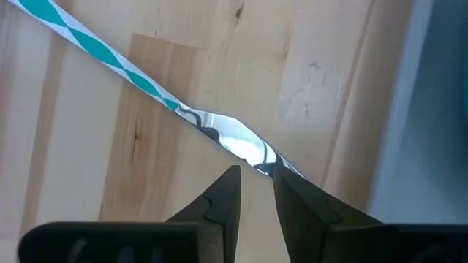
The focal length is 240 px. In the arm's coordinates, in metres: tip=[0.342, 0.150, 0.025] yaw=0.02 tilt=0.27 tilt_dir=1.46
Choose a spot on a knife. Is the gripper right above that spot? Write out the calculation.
Knife: pixel (227, 139)
Going straight down, the gripper lands at: (250, 157)
Gap right in the picture ~ -0.014 m
Gap up in the picture ~ 0.011 m
Picture right, in the arm's axes = (cos(yaw), sin(yaw)) = (cos(0.02), sin(0.02)) = (1.000, 0.020)
Picture up, in the arm's axes = (-sin(yaw), cos(yaw)) = (-0.020, 1.000)
Move = gap right * picture right + gap up * picture up = -0.014 * (1.000, 0.020) + 0.011 * (-0.020, 1.000) = (-0.014, 0.011) m
New position = tip + move = (0.342, 0.150) + (-0.014, 0.011) = (0.328, 0.161) m
Length of the move = sqrt((-0.014)**2 + 0.011**2) = 0.018 m
Lined up (within 0.02 m)? 0.018 < 0.02, so yes
